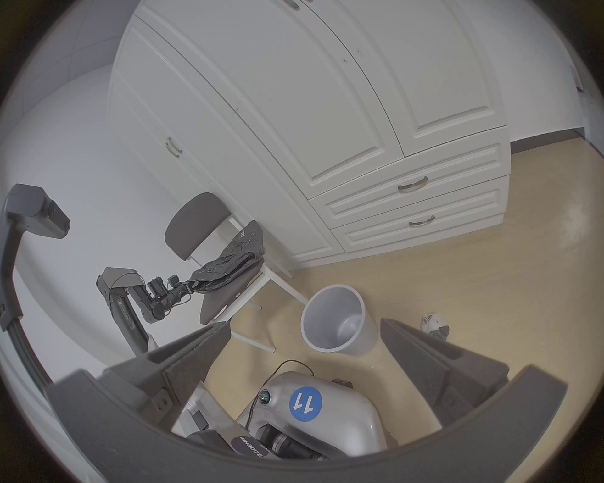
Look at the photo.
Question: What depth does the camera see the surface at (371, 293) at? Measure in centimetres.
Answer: 69.7

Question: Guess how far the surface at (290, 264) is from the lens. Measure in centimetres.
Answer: 111.9

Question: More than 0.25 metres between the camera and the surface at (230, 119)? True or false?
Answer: True

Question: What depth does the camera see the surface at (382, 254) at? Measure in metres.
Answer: 0.795

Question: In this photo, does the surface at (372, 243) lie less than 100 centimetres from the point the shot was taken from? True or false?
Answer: True

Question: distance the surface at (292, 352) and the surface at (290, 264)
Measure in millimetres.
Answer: 565

